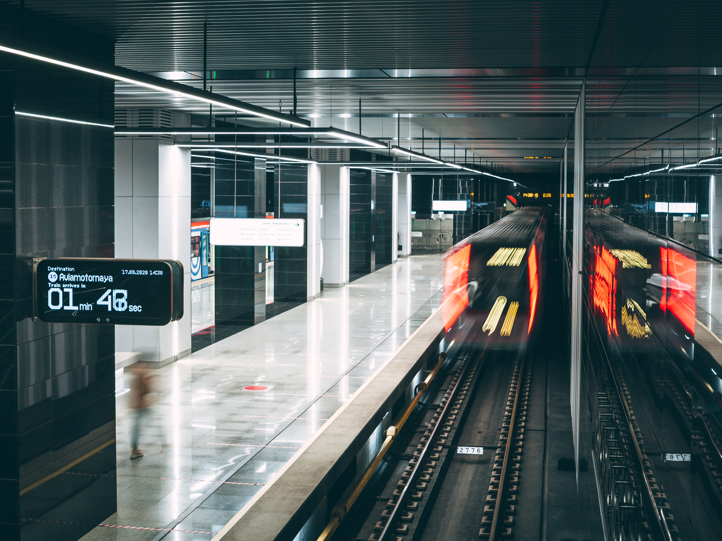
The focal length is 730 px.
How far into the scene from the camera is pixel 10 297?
6.95m

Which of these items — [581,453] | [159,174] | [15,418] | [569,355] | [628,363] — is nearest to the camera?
[628,363]

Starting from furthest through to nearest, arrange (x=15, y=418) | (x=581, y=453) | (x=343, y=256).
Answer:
1. (x=343, y=256)
2. (x=581, y=453)
3. (x=15, y=418)

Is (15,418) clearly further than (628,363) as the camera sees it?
Yes

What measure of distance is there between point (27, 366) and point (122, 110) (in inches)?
330

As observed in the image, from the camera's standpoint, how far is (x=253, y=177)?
21.4 meters

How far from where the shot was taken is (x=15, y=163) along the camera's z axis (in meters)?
6.95

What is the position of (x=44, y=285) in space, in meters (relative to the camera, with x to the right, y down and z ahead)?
(-2.97, 0.14, 7.01)

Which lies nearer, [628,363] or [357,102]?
[628,363]

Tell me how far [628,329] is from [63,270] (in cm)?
508

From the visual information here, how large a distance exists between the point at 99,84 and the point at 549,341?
16.2 m

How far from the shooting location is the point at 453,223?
45555mm

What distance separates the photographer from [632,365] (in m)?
4.27

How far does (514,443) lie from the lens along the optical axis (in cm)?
1256

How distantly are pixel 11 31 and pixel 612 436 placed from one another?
6236 millimetres

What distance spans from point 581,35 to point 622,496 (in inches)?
178

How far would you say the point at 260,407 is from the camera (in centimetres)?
1211

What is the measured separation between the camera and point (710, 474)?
1.91 metres

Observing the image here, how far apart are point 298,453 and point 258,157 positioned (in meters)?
12.8

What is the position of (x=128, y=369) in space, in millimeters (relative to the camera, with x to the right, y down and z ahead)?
(-4577, 1955, 14718)

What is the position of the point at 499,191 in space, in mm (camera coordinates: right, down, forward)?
(14996, -8522, 78310)

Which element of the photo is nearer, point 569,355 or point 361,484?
point 361,484

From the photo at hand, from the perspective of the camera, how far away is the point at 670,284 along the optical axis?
340 centimetres
